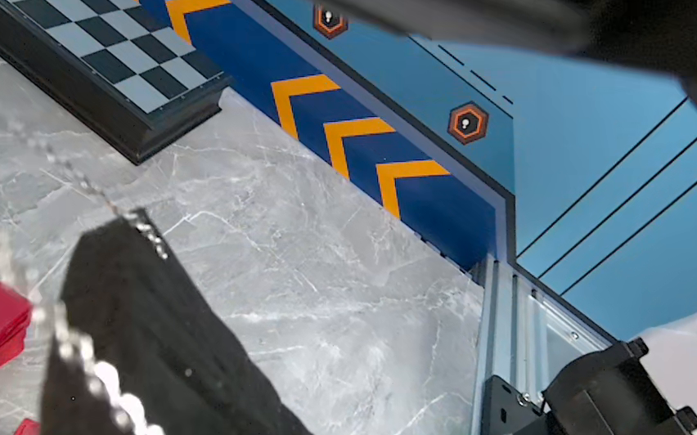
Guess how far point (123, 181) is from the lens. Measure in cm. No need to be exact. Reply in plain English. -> Around 43 cm.
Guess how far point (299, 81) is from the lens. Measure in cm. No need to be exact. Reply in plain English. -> Around 69 cm.
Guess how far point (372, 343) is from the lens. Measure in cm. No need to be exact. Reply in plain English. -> Around 48 cm.
